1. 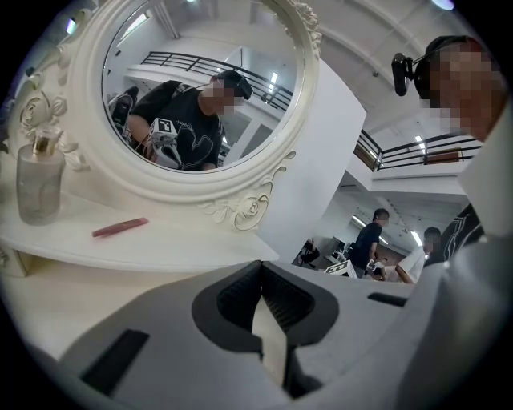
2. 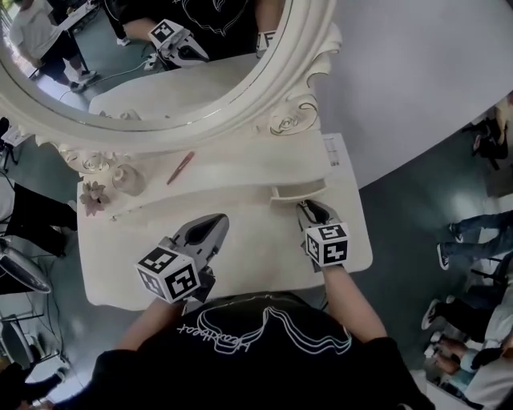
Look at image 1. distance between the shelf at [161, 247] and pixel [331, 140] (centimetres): 88.7
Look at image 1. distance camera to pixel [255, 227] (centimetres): 41.9
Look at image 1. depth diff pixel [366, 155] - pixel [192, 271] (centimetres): 213.4
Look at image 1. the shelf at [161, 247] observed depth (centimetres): 15.5
